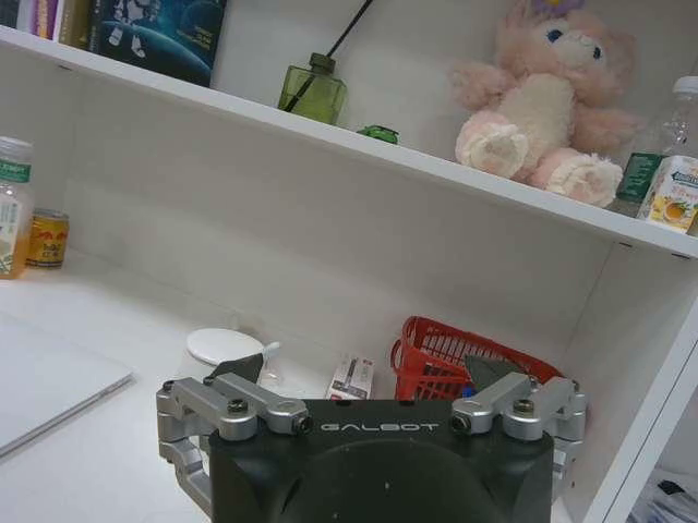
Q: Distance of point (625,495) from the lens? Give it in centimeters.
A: Relative to the camera, point (625,495) sits at a depth of 45.7 centimeters.
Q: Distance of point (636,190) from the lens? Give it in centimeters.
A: Relative to the camera, point (636,190) sits at a depth of 49.4 centimeters.
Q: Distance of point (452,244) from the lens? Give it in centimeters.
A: Relative to the camera, point (452,244) sits at a depth of 68.2 centimeters.
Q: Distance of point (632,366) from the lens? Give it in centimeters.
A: Relative to the camera, point (632,366) sits at a depth of 48.2 centimeters.
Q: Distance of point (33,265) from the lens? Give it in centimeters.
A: Relative to the camera, point (33,265) sits at a depth of 67.8 centimeters.
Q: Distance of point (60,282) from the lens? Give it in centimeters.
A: Relative to the camera, point (60,282) sits at a depth of 66.7 centimeters.
